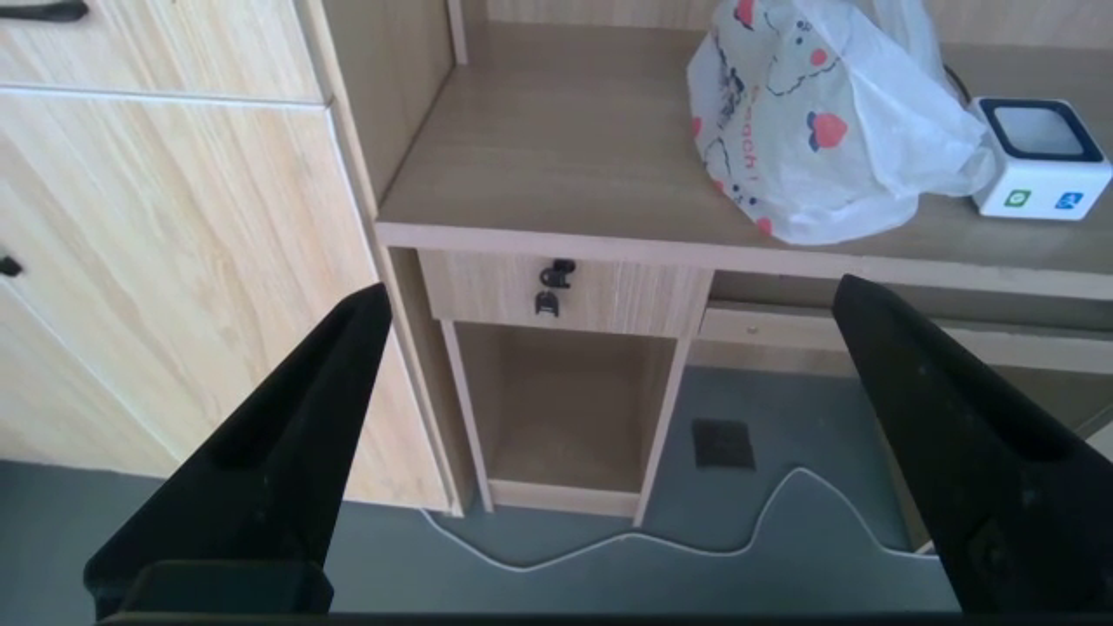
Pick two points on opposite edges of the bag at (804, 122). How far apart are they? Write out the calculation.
Real size ≈ 24.0 cm
Opposite edges: (693, 122), (979, 122)
Size in pixels = 979 - 693 = 286 px
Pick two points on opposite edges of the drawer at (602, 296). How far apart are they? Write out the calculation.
Real size ≈ 28.4 cm
Opposite edges: (426, 283), (705, 304)
Size in pixels = sqrt((705 - 426)^2 + (304 - 283)^2) = 280 px
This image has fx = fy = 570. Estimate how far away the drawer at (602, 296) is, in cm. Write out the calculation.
Depth = focal length * real size / size in pixels = 570 * 28.4 / 280 = 57.8 cm
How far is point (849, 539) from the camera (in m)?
1.000
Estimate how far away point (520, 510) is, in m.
1.022
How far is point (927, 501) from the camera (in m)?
0.097
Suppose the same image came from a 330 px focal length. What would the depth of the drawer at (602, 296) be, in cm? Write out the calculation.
Depth = focal length * real size / size in pixels = 330 * 28.4 / 280 = 33.5 cm
